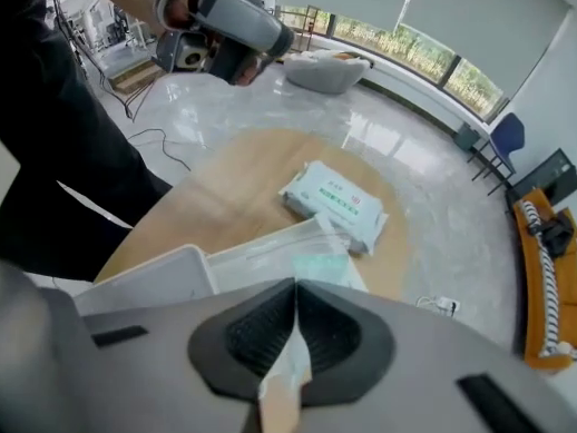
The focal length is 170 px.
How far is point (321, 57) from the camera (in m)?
1.398
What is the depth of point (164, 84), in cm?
137.0
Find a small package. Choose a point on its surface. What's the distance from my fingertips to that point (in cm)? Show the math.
Where the fingertips would meet: at (291, 277), depth ≈ 10.7 cm
Small package: at (316, 189), depth ≈ 31.5 cm
Ahead = object depth - fingertip depth = 31.5 - 10.7 = 20.8 cm
Right of the fingertips ≈ 3.6 cm
Down from the fingertips ≈ -7.0 cm
Distance = sqrt(ahead^2 + right^2 + down^2) = sqrt(20.8^2 + 3.6^2 + (-7.0)^2) = 22.2 cm
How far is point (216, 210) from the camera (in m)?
0.314
